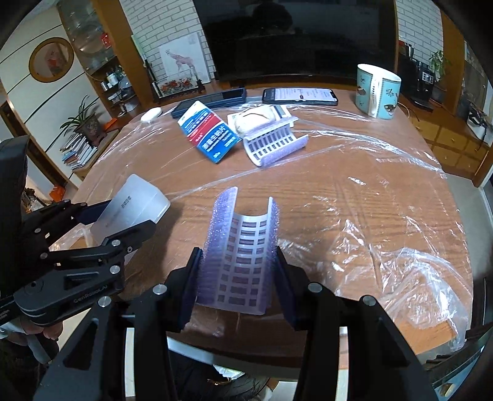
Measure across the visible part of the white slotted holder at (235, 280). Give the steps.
Real size: about 3.8 cm
Edges: (205, 245), (274, 254)
Apparent size = sqrt((274 - 205)^2 + (254 - 245)^2) = 70 px
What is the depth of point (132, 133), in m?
0.387
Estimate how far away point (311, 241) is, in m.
0.160
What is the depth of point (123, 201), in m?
0.162
